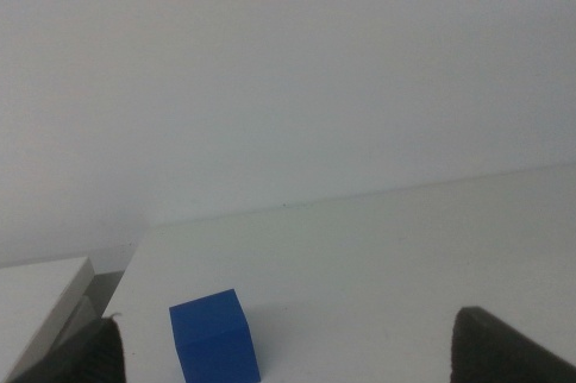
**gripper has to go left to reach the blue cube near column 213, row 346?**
yes

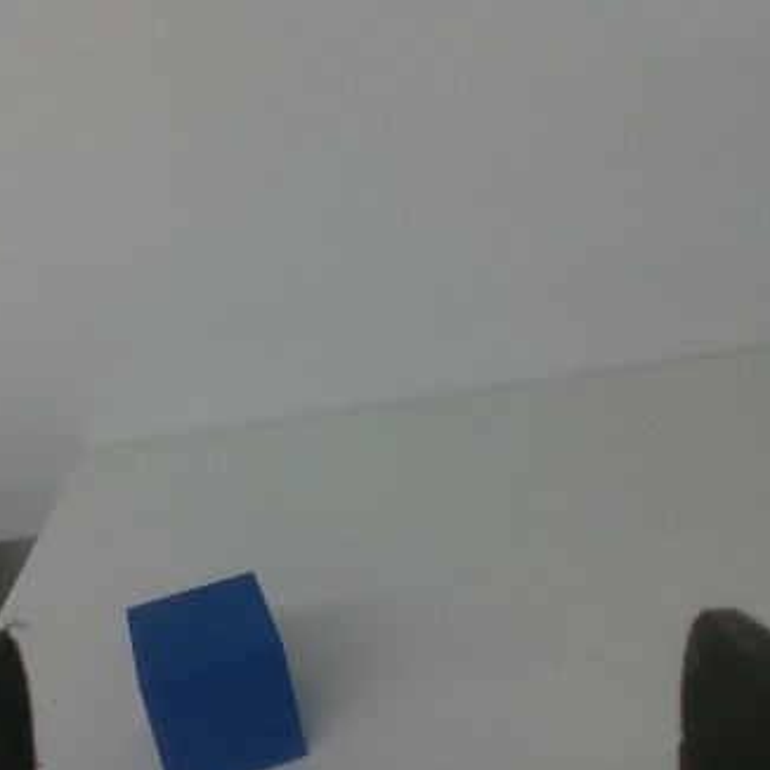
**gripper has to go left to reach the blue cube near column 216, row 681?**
yes

